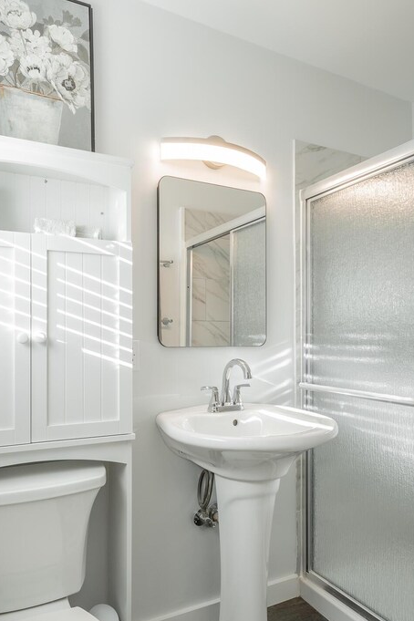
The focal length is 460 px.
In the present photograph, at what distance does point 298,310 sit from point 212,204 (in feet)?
2.16

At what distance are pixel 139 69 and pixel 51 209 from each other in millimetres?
706

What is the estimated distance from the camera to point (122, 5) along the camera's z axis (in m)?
1.83

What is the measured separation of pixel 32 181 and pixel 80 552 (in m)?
1.23

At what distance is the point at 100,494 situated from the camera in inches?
64.8

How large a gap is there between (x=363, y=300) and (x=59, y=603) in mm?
1550

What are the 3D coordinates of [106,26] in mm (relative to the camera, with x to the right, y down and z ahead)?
(-386, -1075, 1788)

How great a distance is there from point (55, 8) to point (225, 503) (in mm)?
1876

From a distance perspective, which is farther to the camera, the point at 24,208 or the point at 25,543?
the point at 24,208

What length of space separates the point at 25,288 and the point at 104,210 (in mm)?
481

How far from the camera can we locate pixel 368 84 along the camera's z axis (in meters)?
2.52

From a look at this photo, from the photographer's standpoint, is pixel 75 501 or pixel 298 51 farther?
pixel 298 51

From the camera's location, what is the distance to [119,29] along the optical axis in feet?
5.96

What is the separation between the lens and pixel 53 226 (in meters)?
1.48

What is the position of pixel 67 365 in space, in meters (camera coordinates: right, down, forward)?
(-0.43, 0.17, 1.40)

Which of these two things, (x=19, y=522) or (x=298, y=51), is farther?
(x=298, y=51)

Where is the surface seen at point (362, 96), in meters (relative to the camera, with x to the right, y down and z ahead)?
(0.81, -1.11, 2.52)

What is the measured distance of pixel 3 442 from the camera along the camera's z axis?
1288mm

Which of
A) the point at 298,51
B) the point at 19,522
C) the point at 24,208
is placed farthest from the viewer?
the point at 298,51

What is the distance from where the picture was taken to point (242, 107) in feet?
6.90

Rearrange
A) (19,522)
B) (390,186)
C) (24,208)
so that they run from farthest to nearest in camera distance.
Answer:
1. (390,186)
2. (24,208)
3. (19,522)

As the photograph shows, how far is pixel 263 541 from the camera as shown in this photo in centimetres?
161

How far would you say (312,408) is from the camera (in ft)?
7.12
